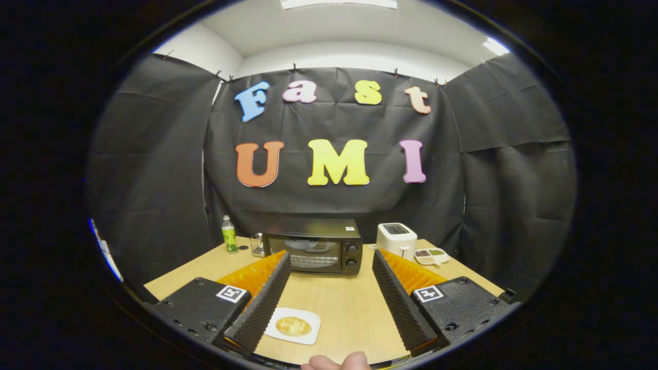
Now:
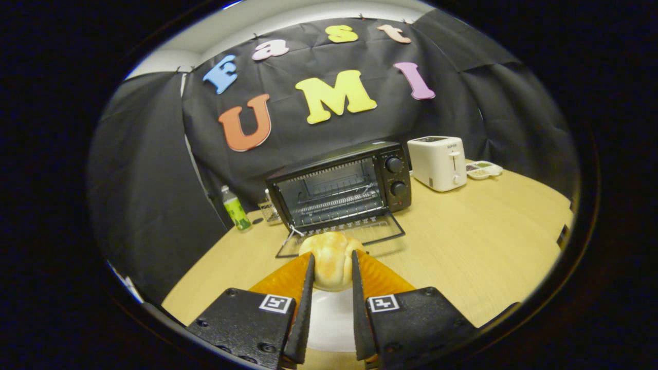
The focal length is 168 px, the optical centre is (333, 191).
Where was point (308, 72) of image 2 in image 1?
[323, 131]
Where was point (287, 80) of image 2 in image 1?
[303, 134]
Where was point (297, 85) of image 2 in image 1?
[310, 143]
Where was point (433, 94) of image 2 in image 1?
[423, 178]
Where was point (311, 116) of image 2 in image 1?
[312, 177]
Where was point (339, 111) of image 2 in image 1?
[336, 180]
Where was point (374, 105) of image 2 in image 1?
[367, 181]
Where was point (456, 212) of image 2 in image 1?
hidden
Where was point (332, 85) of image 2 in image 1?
[338, 152]
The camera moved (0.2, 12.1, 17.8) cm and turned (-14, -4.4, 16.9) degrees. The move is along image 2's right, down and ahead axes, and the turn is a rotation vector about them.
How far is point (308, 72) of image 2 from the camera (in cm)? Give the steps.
Match in image 1: (323, 131)
Lens distortion: too large to triangulate
Depth by eye: about 66.8 cm
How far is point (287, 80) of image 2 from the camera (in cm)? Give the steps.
Match in image 1: (303, 134)
Lens distortion: too large to triangulate
Depth by eye: about 67.7 cm
